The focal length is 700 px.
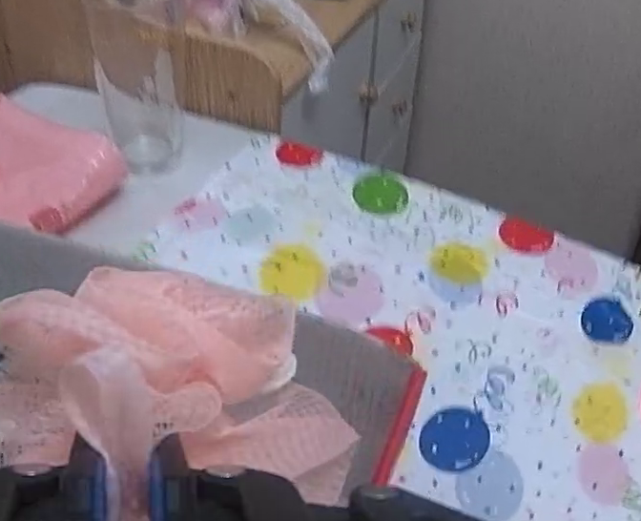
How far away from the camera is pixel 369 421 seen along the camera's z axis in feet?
0.99

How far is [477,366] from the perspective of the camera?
422 mm

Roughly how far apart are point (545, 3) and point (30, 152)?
33.47 inches

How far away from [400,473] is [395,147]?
2.747ft

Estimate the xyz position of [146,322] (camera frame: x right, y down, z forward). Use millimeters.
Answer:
(-38, 14, 153)

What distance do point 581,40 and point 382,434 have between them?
933mm

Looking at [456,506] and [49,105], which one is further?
[49,105]

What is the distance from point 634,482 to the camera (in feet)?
1.20

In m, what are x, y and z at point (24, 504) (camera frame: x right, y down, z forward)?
(-0.039, 0.034, 0.087)

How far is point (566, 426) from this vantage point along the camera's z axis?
1.291 ft

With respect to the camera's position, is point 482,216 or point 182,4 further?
point 182,4

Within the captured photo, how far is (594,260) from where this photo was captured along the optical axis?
507 mm

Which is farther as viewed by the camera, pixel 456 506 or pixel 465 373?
pixel 465 373

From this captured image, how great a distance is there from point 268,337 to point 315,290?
0.29 metres

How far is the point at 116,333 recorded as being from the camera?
0.489 feet

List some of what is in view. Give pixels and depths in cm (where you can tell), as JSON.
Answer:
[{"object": "dotted tablecloth", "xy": [574, 385], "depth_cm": 41.7}, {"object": "pink mesh bath pouf", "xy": [146, 374]}]

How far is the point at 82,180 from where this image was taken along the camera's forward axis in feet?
1.54

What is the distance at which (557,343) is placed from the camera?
0.44 metres
